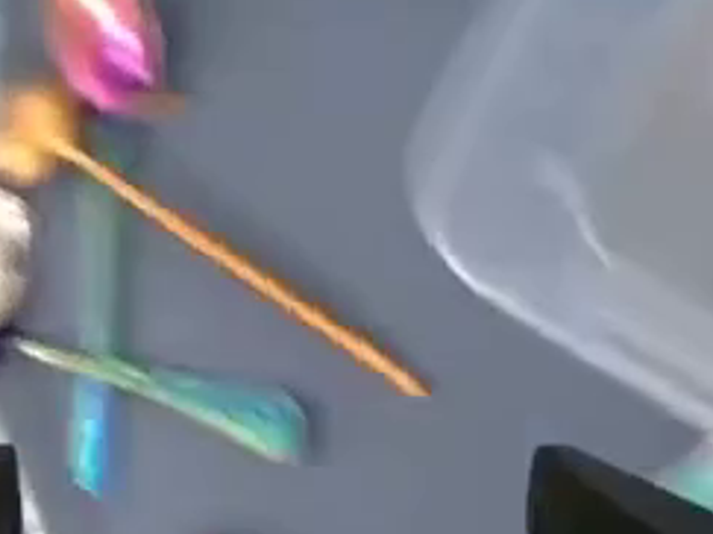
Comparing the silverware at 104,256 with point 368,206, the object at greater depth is the silverware at 104,256.
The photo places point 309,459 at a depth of 0.302 m.
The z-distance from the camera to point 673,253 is 0.256 m.
